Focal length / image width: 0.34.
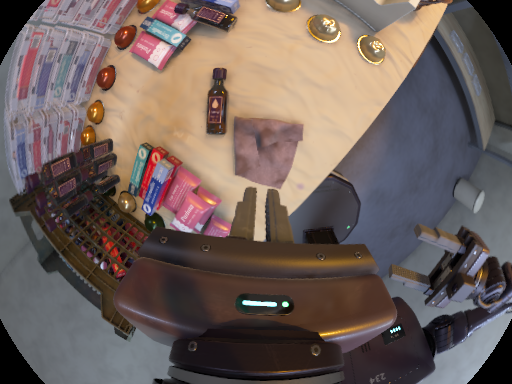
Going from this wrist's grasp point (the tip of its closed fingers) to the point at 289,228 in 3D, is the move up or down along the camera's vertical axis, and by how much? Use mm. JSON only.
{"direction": "down", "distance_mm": 18}

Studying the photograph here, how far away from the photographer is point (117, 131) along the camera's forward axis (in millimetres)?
253

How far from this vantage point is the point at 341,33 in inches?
6.47

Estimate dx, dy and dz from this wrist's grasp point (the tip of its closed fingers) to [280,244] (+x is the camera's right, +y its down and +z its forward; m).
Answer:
(0.006, 0.019, -0.089)

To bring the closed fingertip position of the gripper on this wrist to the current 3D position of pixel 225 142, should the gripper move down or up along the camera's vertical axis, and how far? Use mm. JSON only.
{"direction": "up", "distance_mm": 82}

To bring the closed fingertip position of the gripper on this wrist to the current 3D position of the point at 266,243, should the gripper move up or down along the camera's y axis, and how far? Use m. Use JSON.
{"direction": "down", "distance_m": 0.018}

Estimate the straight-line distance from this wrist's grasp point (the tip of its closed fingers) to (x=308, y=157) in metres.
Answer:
0.14

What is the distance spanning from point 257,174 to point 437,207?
6.752ft

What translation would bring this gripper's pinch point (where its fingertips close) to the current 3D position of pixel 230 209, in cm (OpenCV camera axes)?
(-5.2, 2.7, 14.8)

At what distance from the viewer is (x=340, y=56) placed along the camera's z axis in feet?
0.60

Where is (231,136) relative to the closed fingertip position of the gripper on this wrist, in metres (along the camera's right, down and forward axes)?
(-0.043, -0.091, 0.091)

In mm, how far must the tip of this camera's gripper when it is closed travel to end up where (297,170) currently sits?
131

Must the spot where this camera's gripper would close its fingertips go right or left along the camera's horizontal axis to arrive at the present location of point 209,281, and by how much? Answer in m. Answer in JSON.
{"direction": "left", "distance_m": 0.021}

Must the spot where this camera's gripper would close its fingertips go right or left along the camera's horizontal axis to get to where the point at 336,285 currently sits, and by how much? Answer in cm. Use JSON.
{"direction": "right", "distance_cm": 2.6}

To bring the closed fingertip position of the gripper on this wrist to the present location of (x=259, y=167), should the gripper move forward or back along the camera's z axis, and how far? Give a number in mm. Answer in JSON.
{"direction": "forward", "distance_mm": 109}

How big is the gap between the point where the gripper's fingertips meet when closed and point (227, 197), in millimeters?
148

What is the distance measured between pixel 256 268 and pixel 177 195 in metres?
0.27

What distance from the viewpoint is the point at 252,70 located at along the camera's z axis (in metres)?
0.21

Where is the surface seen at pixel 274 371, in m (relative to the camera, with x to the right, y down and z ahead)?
(0.004, 0.040, 0.023)
